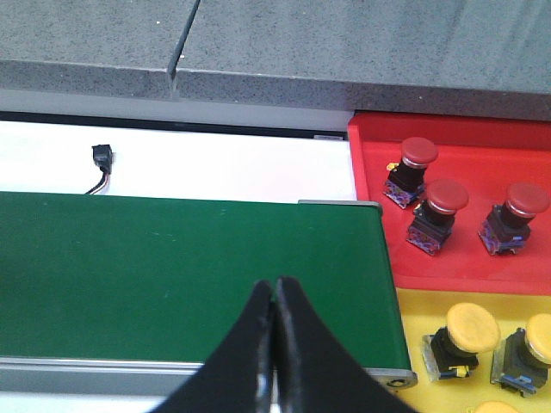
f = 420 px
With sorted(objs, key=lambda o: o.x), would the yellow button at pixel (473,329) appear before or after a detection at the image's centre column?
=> after
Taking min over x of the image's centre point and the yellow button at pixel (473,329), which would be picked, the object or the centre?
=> the centre
